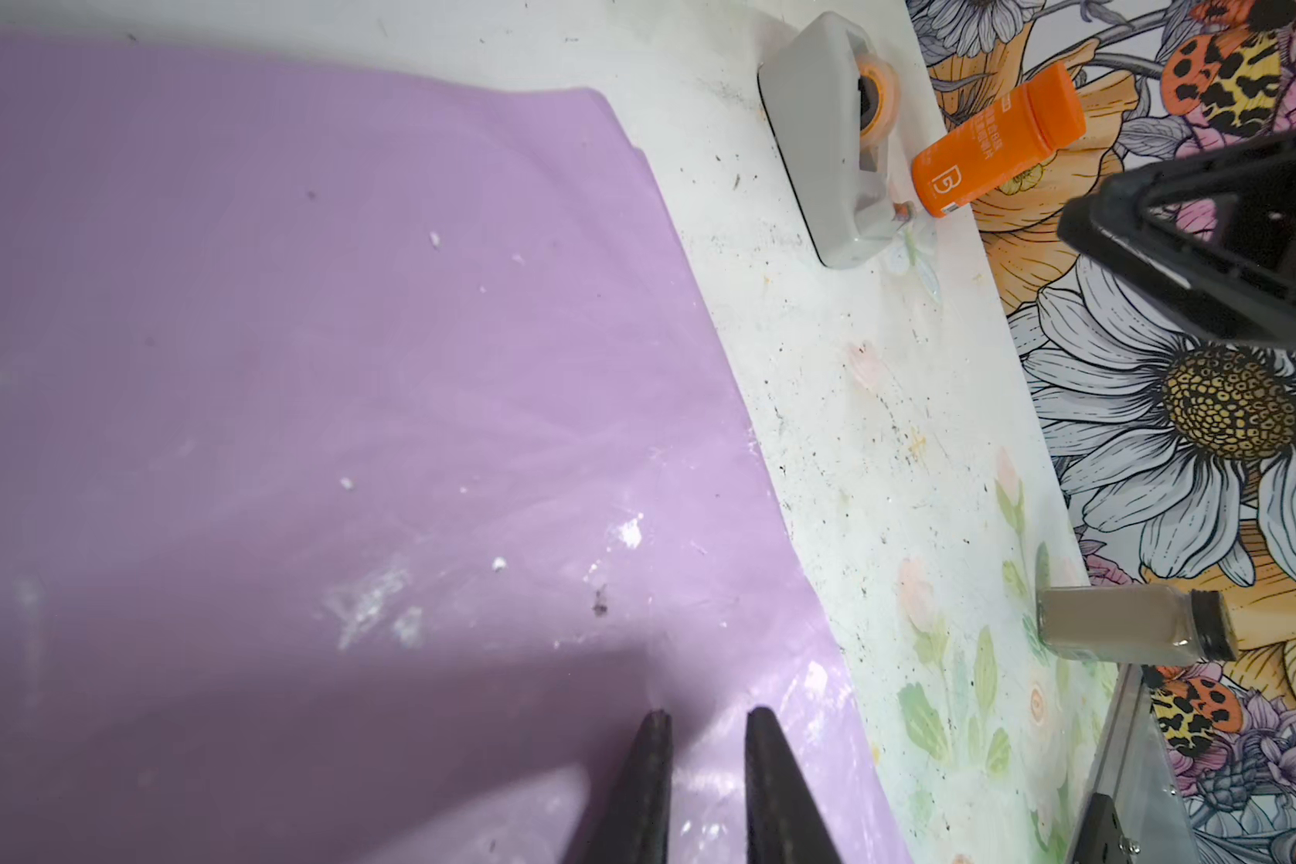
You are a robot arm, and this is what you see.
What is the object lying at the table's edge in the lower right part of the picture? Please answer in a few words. A small bottle with a dark cap
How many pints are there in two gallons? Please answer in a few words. Sixteen pints
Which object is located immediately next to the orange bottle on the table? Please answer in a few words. A grey tape dispenser
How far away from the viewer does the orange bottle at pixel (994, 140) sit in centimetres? I'd say 38.2 cm.
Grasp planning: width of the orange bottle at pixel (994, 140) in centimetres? Looks like 5.2 cm.
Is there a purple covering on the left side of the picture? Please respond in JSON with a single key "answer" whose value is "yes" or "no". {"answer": "yes"}
